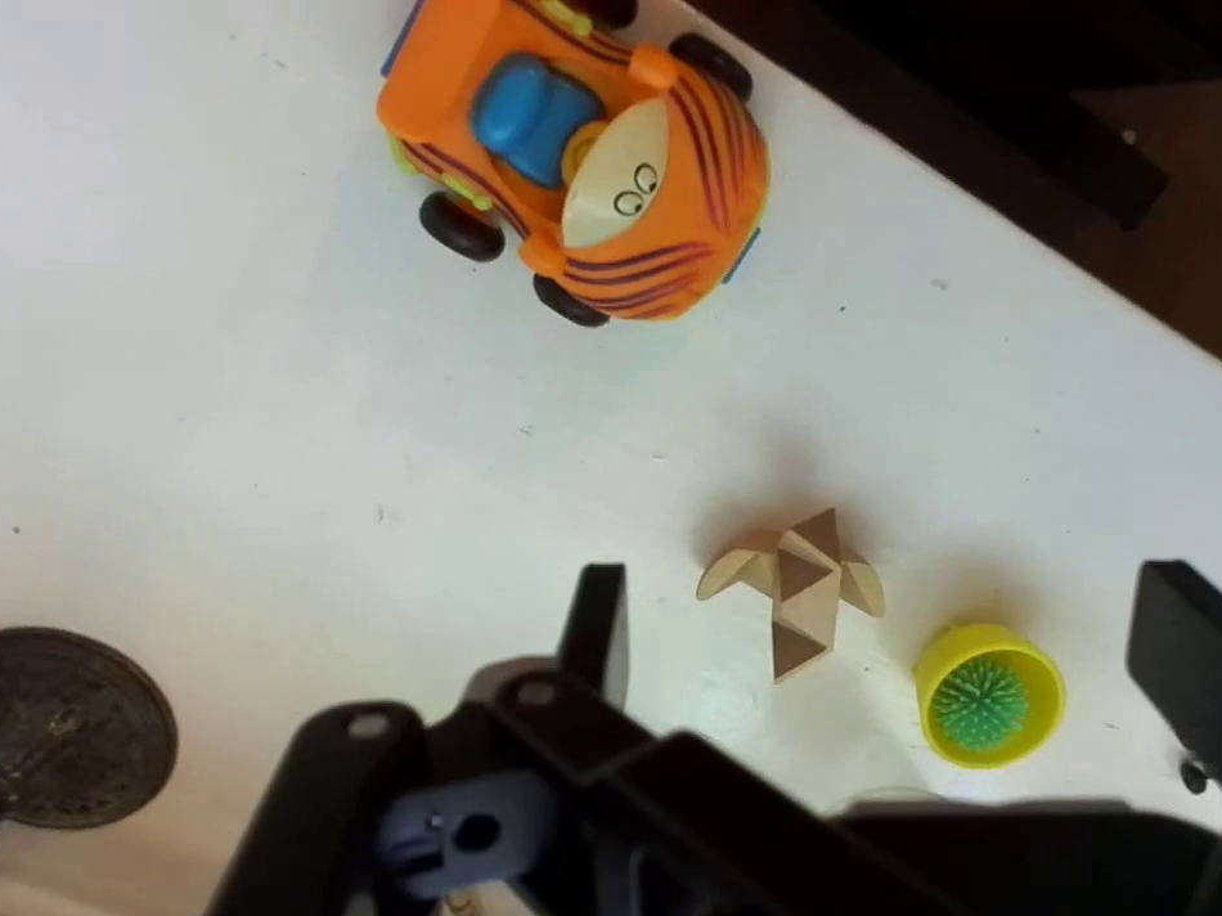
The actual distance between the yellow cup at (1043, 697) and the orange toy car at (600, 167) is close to 256 mm.
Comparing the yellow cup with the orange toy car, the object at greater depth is the yellow cup.
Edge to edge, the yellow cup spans 57 mm.
